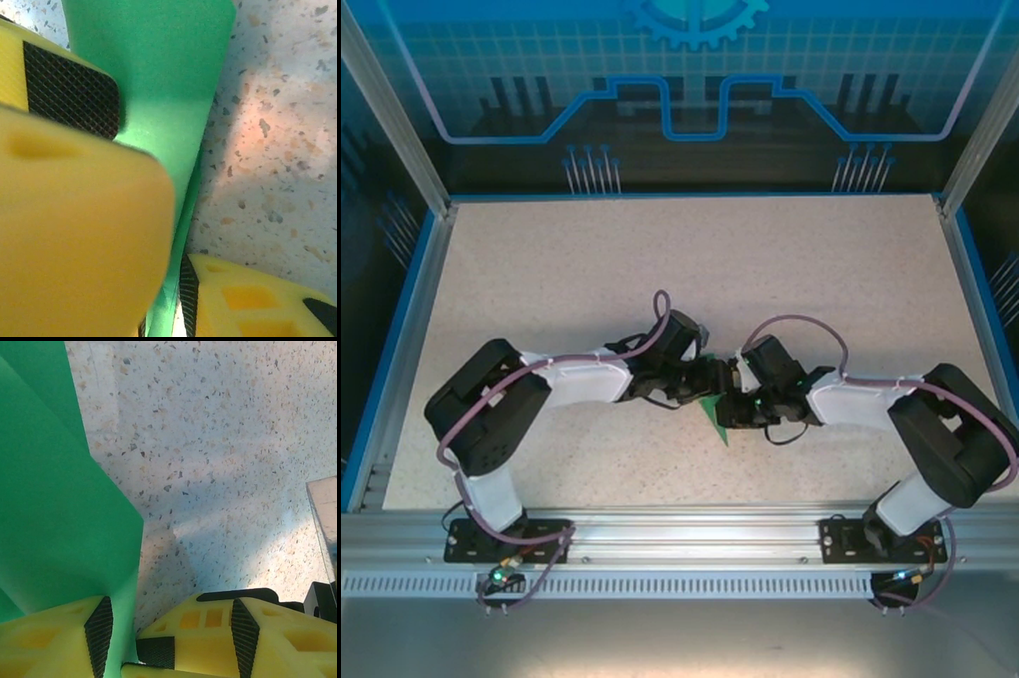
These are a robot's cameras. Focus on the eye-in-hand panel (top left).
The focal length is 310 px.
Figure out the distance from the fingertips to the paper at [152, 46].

Approximately 6.3cm.

